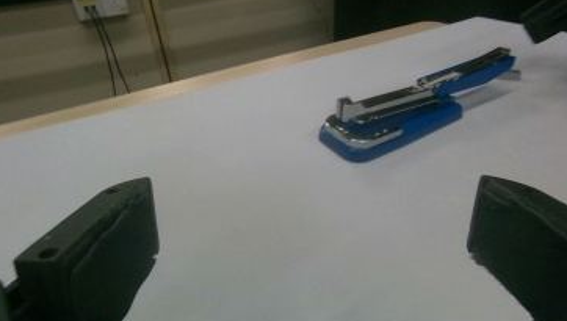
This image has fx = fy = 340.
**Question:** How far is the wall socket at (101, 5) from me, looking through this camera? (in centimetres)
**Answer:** 119.1 centimetres from the camera.

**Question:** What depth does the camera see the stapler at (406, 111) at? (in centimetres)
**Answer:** 29.1 centimetres or so.

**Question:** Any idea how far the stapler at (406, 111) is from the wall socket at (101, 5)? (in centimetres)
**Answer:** It's about 127.7 centimetres.

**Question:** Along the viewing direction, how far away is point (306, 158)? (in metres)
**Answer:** 0.275 metres, roughly.

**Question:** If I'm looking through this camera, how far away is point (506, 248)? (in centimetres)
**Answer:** About 8.0 centimetres.

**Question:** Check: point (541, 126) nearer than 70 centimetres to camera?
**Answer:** Yes

